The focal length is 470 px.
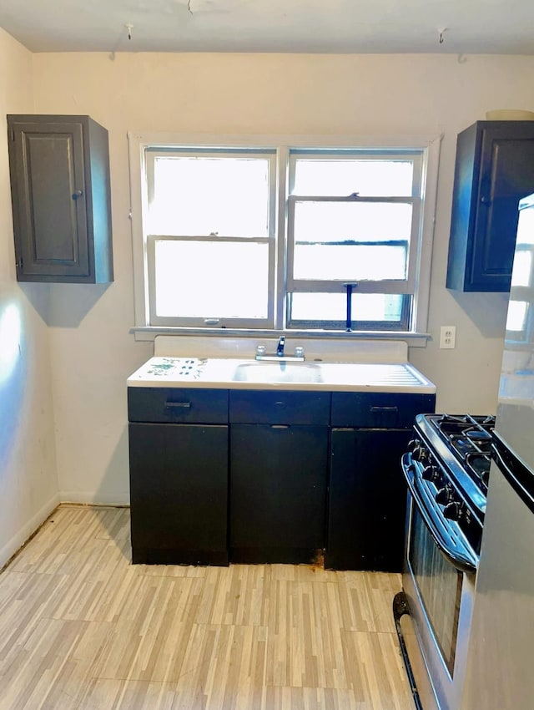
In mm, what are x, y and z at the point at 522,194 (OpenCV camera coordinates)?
(1116, -701, 2062)

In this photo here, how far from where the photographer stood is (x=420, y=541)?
5.23ft

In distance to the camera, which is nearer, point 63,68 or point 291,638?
point 291,638

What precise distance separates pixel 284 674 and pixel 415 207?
7.00ft

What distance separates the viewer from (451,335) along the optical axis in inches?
98.4

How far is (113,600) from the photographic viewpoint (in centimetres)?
198

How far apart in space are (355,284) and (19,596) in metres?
2.09

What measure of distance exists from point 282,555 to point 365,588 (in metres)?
0.40

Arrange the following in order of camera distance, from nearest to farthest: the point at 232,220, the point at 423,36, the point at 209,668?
the point at 209,668 < the point at 423,36 < the point at 232,220

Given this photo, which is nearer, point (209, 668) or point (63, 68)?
point (209, 668)

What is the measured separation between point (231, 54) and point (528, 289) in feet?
6.77

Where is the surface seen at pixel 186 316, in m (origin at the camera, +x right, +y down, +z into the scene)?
(-0.44, -0.21, 2.58)

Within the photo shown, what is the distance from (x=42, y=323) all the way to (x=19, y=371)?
31 cm

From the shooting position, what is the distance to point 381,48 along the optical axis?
2.21 metres

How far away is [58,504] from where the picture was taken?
2717 mm

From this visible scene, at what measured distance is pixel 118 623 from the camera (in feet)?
6.10

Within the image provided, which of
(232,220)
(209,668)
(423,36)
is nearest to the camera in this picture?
(209,668)

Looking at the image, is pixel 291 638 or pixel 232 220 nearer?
pixel 291 638

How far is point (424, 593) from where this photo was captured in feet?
5.00

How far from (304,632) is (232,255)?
5.88 feet

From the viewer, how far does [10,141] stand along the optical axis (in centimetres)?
212

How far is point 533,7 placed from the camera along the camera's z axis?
184 cm

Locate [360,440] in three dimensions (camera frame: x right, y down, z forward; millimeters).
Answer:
(407, 371, 2049)
